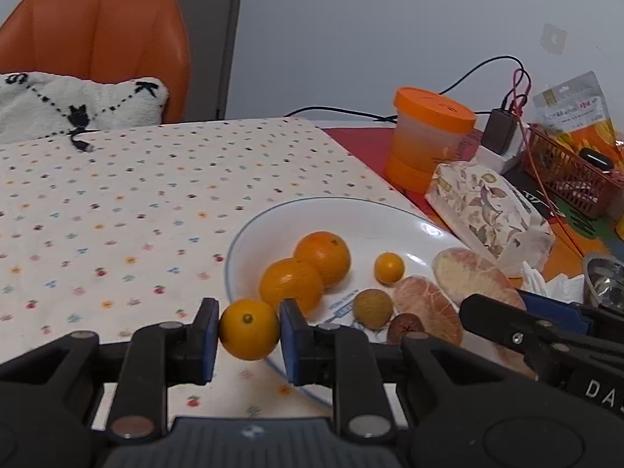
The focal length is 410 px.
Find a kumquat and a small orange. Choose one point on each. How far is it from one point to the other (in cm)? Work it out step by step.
Kumquat: pixel (389, 268), depth ~ 28.3 cm
Small orange: pixel (249, 329), depth ~ 13.8 cm
Offset across the image ~ 10.1 cm
Depth offset = 28.3 - 13.8 = 14.5 cm
Distance = sqrt(offset across the image**2 + depth offset**2) = sqrt(10.1**2 + 14.5**2) = 17.7 cm
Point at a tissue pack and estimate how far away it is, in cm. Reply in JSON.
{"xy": [490, 203], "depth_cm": 33.2}
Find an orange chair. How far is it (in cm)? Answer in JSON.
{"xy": [87, 51], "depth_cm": 79.4}
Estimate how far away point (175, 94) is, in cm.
76.8
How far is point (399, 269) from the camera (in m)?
0.283
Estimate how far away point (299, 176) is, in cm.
43.3
